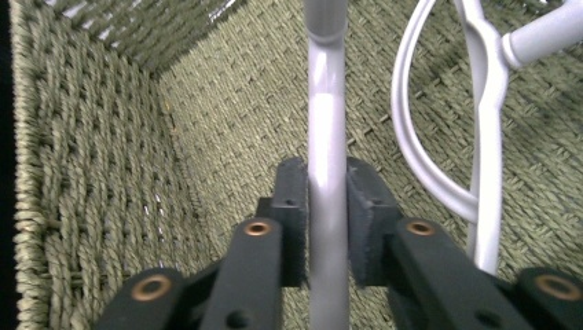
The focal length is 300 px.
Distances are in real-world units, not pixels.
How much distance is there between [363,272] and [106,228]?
0.131 metres

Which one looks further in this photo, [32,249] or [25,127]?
[25,127]

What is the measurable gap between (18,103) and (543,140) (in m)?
0.270

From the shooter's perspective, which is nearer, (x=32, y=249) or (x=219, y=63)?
(x=32, y=249)

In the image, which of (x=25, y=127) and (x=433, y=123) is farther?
(x=433, y=123)

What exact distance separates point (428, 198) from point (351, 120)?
0.070 metres

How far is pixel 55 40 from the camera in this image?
201mm

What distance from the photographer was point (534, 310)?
52 mm

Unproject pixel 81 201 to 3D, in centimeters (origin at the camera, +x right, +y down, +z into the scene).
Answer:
(-10.2, 1.8, 14.4)

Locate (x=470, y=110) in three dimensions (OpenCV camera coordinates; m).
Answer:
(0.104, -0.032, 0.173)

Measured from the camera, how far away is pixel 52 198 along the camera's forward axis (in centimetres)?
13.3

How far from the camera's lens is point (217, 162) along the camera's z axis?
0.767ft

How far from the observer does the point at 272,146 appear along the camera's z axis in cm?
21.9

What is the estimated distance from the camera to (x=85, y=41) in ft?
0.762

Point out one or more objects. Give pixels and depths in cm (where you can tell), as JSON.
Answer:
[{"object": "grey hanger", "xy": [326, 116]}, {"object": "basket wall", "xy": [84, 171], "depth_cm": 15.7}]

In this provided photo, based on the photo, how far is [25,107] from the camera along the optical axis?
0.149m

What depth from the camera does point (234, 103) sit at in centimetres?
24.4
